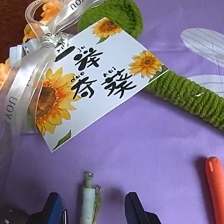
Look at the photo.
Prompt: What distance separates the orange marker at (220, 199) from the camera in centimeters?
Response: Roughly 9.9 cm.

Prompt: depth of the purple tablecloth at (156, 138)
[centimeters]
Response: 14.0 cm.

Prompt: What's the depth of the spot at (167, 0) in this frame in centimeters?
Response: 23.1 cm, roughly.

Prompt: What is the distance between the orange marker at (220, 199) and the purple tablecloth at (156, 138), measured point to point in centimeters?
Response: I'd say 6.6 cm.

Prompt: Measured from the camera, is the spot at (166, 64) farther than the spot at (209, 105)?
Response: yes

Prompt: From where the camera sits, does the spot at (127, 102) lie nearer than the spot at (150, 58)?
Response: no

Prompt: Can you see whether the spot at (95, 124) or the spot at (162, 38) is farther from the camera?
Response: The spot at (162, 38) is the more distant one.

